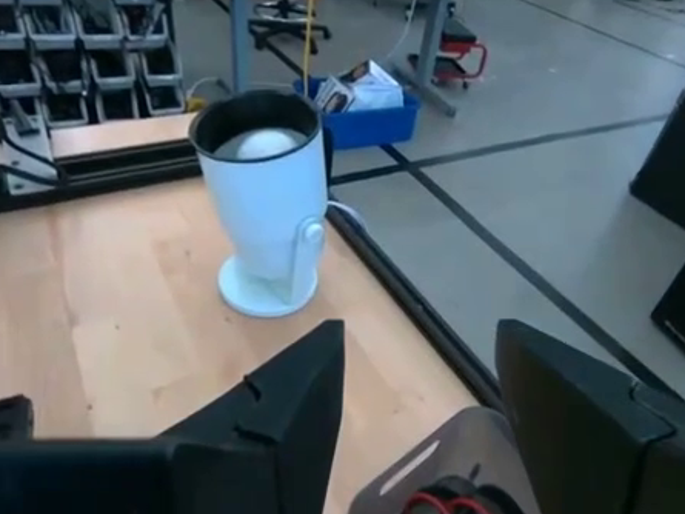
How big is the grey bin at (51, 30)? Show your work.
Physical size ~ 15.7 cm
Opposite edges: (50, 6), (50, 50)
Apparent size = 50 - 6 = 44 px
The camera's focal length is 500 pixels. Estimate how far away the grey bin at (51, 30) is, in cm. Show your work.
Distance = focal length * physical size / apparent size = 500 * 15.7 / 44 = 178.4 cm
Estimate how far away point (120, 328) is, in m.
0.463
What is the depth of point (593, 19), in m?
5.134
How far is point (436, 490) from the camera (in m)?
0.363
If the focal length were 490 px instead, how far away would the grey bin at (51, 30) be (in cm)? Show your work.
Distance = focal length * physical size / apparent size = 490 * 15.7 / 44 = 174.8 cm
